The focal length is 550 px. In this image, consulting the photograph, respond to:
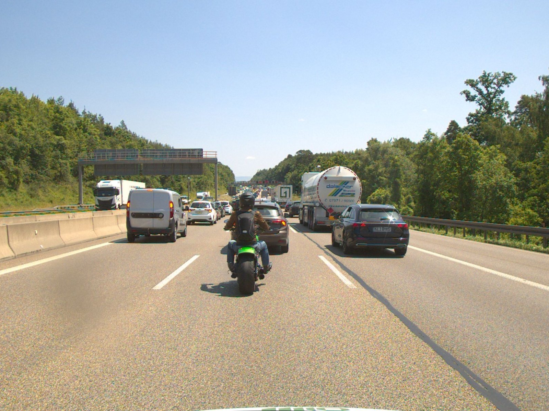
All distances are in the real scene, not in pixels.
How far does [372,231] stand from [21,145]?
7583cm

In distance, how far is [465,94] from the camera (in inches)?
3016

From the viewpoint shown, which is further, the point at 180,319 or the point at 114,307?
the point at 114,307

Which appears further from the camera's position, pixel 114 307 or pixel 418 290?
pixel 418 290

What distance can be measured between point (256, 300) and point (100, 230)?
1465 cm

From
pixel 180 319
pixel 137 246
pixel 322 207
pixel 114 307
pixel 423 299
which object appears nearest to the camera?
pixel 180 319

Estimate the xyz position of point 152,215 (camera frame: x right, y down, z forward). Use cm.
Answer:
(-434, 33, 1967)

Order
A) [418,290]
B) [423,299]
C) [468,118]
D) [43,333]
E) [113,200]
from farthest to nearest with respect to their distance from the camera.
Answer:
[468,118] > [113,200] > [418,290] > [423,299] > [43,333]

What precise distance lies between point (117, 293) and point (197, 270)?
3.34 meters

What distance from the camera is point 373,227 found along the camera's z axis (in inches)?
615

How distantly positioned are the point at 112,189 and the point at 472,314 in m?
65.1

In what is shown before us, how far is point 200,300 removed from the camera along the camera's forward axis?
8.62m

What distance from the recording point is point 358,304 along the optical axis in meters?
8.40

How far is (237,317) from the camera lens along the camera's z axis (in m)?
7.38

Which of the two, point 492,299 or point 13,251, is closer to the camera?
point 492,299

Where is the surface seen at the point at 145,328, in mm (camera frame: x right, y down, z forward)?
(-1553, 1415, 6674)

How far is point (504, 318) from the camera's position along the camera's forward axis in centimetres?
744

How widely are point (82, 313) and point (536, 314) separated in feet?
20.7

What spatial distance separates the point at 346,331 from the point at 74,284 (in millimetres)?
5750

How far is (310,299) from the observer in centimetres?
874

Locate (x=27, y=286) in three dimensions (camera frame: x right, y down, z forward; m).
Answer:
(-4.38, 1.37, 9.85)

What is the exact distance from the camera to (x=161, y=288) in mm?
9728

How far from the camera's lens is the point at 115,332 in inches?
258
